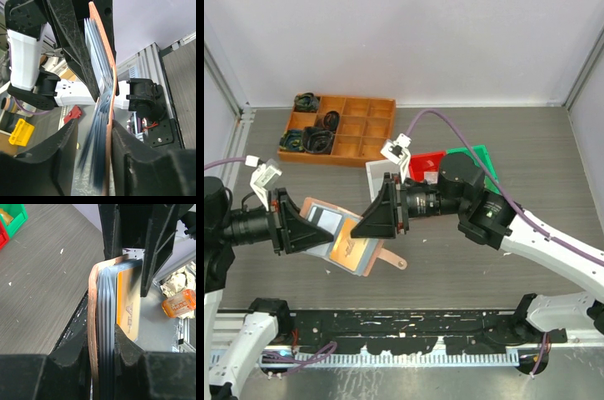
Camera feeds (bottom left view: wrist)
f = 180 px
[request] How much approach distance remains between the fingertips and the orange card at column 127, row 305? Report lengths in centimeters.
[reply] 2.1 cm
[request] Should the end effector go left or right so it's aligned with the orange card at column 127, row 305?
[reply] right
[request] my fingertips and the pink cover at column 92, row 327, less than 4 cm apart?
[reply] no
